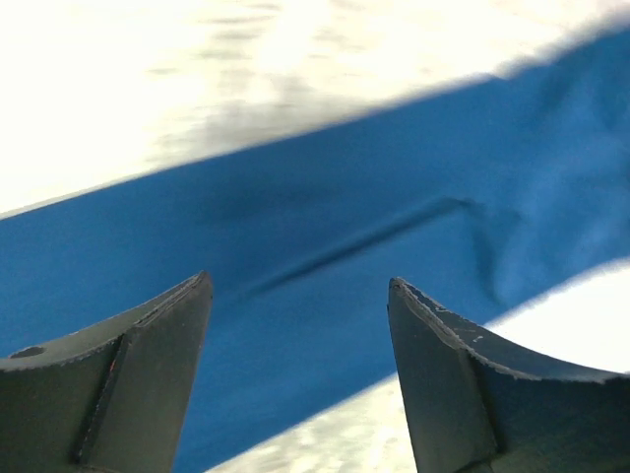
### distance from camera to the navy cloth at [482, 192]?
Around 11.7 in.

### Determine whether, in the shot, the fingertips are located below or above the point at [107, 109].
The fingertips appear below the point at [107, 109] in the shot.

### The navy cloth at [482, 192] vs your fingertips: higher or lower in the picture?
In the picture, the navy cloth at [482, 192] appears higher than the fingertips.

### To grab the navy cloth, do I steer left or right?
My answer: right.

